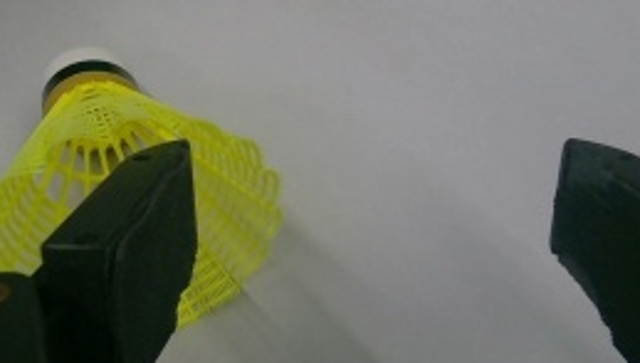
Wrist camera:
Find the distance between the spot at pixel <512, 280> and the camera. 15.7 cm.
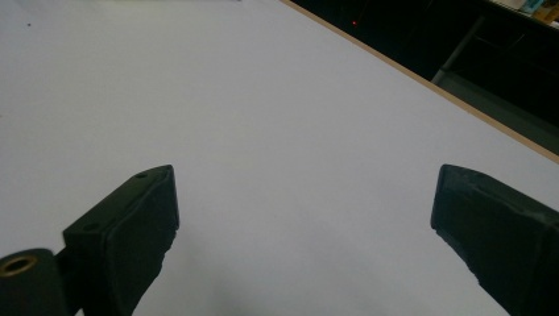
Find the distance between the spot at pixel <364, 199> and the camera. 20.8 cm.
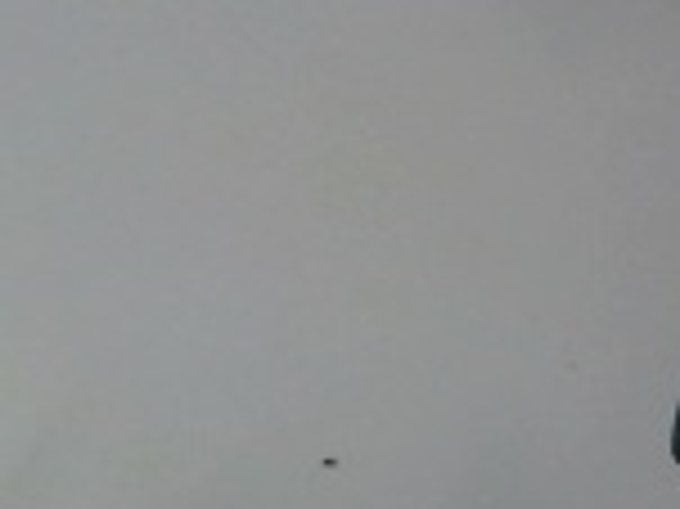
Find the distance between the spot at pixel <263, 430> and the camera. 20.4 cm.
